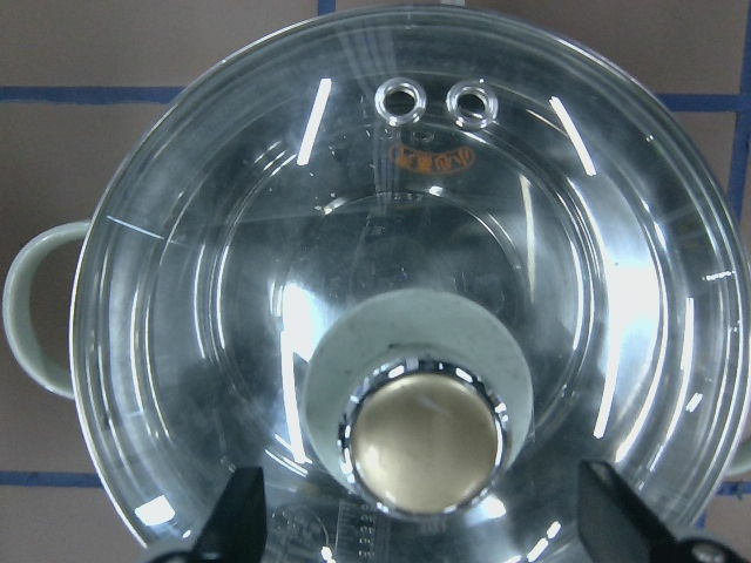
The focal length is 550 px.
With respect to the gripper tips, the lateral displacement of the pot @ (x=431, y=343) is 3 millimetres right.
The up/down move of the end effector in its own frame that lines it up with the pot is 42 millimetres up.
